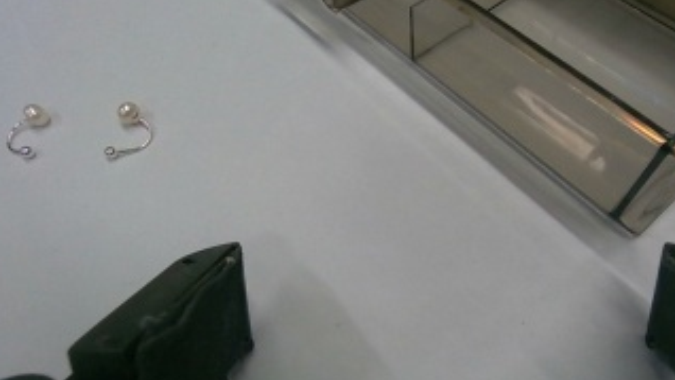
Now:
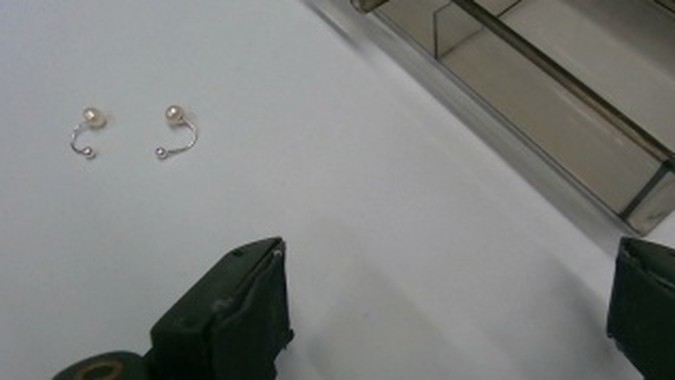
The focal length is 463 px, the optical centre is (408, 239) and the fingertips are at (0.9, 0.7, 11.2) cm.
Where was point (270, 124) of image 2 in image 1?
[234, 124]
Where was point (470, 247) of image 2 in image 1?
[452, 250]
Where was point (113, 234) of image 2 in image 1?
[49, 241]
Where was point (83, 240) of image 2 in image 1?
[12, 248]
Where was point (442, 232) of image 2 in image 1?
[422, 235]
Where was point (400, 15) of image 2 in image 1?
[373, 18]
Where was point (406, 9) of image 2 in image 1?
[380, 11]
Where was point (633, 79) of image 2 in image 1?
[616, 80]
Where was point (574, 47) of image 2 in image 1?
[556, 50]
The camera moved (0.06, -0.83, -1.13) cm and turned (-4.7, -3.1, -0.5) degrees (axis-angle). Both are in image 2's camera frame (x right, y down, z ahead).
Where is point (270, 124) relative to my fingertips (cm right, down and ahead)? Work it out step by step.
In image 1: (234, 124)
Lens distortion: small
Corrected for the turn = (234, 124) rotated by (4.7, 3.1, 0.5) degrees = (259, 84)
Shift in y = 84 - 124 = -40 px
Pixels from centre = 84 - 239 = -155 px
Depth = (focal length * move down - pixels from centre * move ahead) / shift = (463 * (-0.83) - (-155) * (-1.13)) / (-40) = (-384.29 - 175.15) / (-40) = -559.44 / (-40) = 14.0 cm
Right of the camera = (x - centre x) * depth / focal length = (270 - 408) * 14.0 / 463 = -4.2 cm
Down from the camera = (y - centre y) * depth / focal length = (124 - 239) * 14.0 / 463 = -3.5 cm
From the fingertips = (right, down, depth) - fingertips = (-4.2, -3.5, 14.0) - (0.9, 0.7, 11.2) = (-5.1, -4.2, 2.8) cm
Between the fingers? no
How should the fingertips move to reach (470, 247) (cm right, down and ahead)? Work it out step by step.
In image 1: (452, 250)
Lens distortion: small
Corrected for the turn = (452, 250) rotated by (4.7, 3.1, 0.5) degrees = (478, 212)
Shift in y = 212 - 247 = -35 px
Pixels from centre = 212 - 239 = -27 px
Depth = (focal length * move down - pixels from centre * move ahead) / shift = (463 * (-0.83) - (-27) * (-1.13)) / (-35) = (-384.29 - 30.51) / (-35) = -414.8 / (-35) = 11.9 cm
Right of the camera = (x - centre x) * depth / focal length = (470 - 408) * 11.9 / 463 = 1.6 cm
Down from the camera = (y - centre y) * depth / focal length = (247 - 239) * 11.9 / 463 = 0.2 cm
From the fingertips = (right, down, depth) - fingertips = (1.6, 0.2, 11.9) - (0.9, 0.7, 11.2) = (0.7, -0.5, 0.7) cm
Between the fingers? maybe
